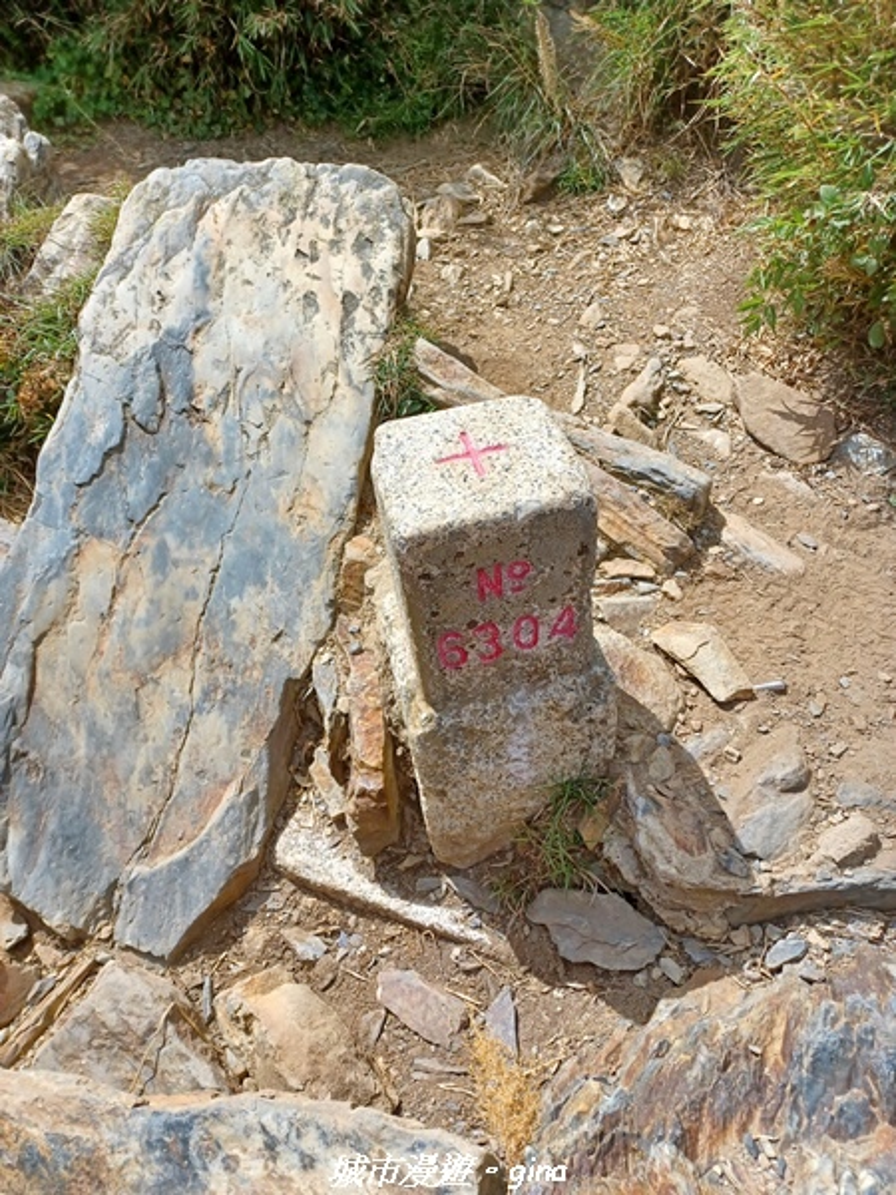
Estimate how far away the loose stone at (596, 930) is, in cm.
82.6
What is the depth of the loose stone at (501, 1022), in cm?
77.7
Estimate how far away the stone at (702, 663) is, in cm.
99.5
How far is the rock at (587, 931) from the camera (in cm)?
82.6
